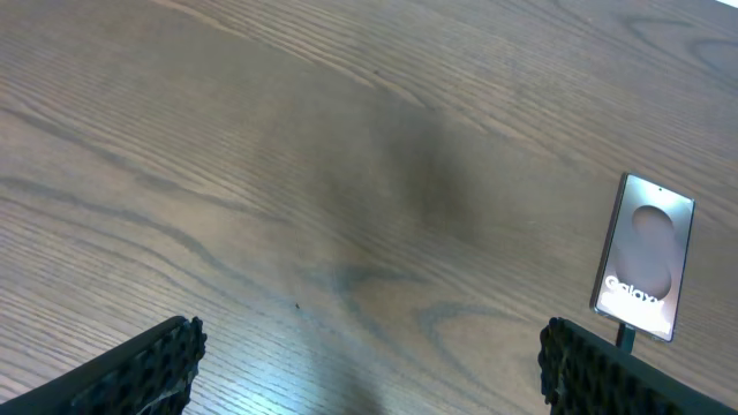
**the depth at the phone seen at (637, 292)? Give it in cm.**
37.2 cm

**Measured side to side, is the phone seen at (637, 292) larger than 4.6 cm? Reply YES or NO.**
YES

